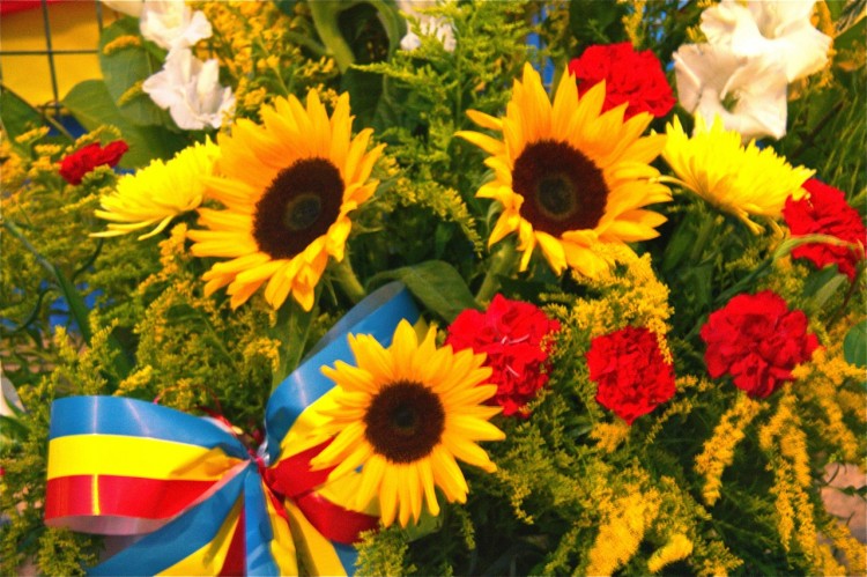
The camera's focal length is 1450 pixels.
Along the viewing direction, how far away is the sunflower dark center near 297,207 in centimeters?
84.0

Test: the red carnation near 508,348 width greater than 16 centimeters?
No

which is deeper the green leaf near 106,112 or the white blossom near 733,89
green leaf

